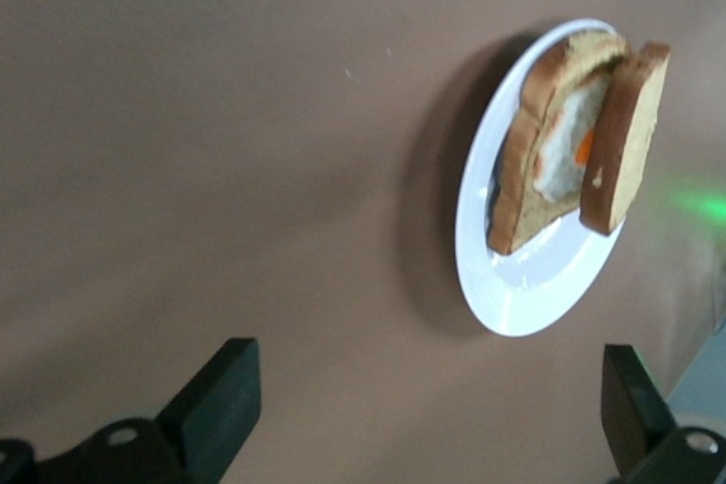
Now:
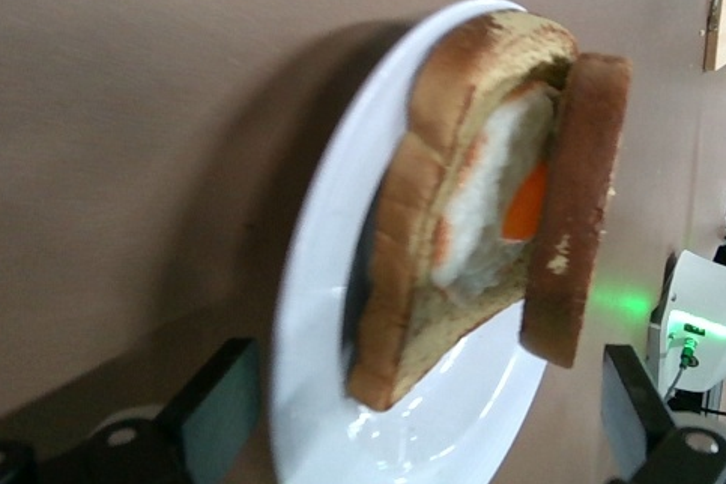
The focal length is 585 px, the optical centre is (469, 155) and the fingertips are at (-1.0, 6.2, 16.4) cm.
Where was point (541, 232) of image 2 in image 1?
[589, 164]
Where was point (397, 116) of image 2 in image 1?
[515, 101]
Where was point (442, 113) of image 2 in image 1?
[538, 101]
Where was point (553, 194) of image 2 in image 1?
[596, 145]
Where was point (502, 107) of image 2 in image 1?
[573, 93]
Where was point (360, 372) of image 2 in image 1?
[494, 234]
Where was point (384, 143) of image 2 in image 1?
[509, 114]
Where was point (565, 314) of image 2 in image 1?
[603, 211]
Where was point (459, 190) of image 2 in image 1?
[548, 139]
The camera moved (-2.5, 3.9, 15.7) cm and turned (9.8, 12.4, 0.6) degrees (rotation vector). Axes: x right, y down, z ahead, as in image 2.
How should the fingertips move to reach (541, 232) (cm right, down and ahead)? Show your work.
Same point in image 1: (589, 164)
Lens distortion: small
With the camera's turn undone = (589, 164) rotated by (-9.8, -12.4, -0.6) degrees = (462, 264)
Disparity in x = 462 - 541 = -79 px
Pixels from centre = 462 - 469 = -7 px
Depth = (focal length · move right - pixels from centre · move ahead) / disparity = (585 · (-2.5) - (-7) · 15.7) / (-79) = (-1462.5 - (-109.9)) / (-79) = -1352.6 / (-79) = 17.1 cm
Right of the camera = (x - centre x) · depth / focal length = (541 - 469) · 17.1 / 585 = 2.1 cm
Down from the camera = (y - centre y) · depth / focal length = (232 - 155) · 17.1 / 585 = 2.3 cm
Offset = (right, down, depth) - fingertips = (2.1, 2.3, 17.1) - (-1.0, 6.2, 16.4) = (3.1, -3.9, 0.7) cm
If I closed now, would that point be between the fingertips? no
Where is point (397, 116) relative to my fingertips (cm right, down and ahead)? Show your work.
Same point in image 1: (515, 101)
Lens distortion: small
With the camera's turn undone = (515, 101) rotated by (-9.8, -12.4, -0.6) degrees = (387, 202)
Disparity in y = 202 - 116 = 86 px
Pixels from centre = 202 - 155 = 47 px
Depth = (focal length · move down - pixels from centre · move ahead) / disparity = (585 · 3.9 - 47 · 15.7) / 86 = (2281.5 - 737.9) / 86 = 1543.6 / 86 = 17.9 cm
Right of the camera = (x - centre x) · depth / focal length = (397 - 469) · 17.9 / 585 = -2.2 cm
Down from the camera = (y - centre y) · depth / focal length = (116 - 155) · 17.9 / 585 = -1.2 cm
Offset = (right, down, depth) - fingertips = (-2.2, -1.2, 17.9) - (-1.0, 6.2, 16.4) = (-1.2, -7.4, 1.5) cm
If I closed now, would that point be between the fingertips? no
